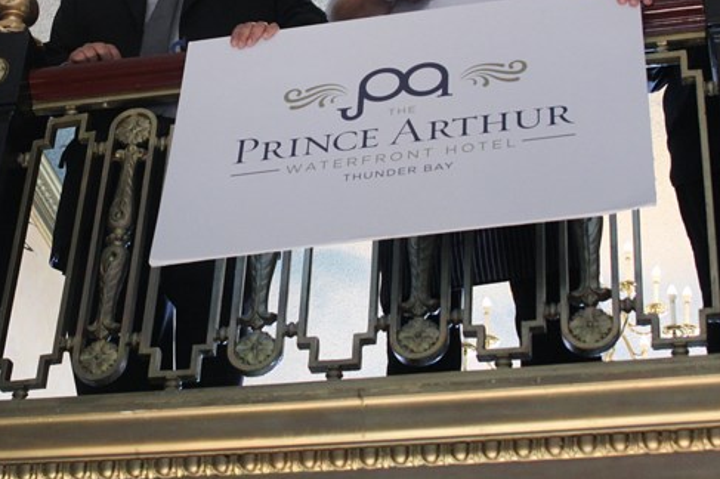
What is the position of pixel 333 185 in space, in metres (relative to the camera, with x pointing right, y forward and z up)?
(-0.06, 3.83, 0.11)

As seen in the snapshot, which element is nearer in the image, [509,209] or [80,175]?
[509,209]

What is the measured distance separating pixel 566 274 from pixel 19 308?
5014 millimetres

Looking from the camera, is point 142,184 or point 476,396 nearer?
point 476,396

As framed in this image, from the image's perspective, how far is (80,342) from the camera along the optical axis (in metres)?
3.87

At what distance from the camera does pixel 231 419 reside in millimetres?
3662

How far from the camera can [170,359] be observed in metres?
4.27

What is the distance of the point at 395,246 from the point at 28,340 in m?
4.81

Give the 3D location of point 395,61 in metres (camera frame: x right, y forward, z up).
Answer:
(0.08, 4.05, 0.39)

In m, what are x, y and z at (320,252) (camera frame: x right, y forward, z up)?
(-0.20, 9.19, -0.06)

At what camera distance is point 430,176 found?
3.77 meters

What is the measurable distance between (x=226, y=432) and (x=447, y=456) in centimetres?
45

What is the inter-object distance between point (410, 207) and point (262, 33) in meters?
0.72

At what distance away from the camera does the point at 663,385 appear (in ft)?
11.3

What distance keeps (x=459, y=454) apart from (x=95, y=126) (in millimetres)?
1408

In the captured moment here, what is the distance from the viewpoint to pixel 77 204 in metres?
4.19

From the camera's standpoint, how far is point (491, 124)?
3.84m

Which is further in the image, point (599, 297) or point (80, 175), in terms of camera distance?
point (80, 175)

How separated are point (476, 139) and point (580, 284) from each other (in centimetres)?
36

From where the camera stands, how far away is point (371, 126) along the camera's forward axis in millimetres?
3929

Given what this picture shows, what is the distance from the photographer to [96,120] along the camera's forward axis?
14.4 ft
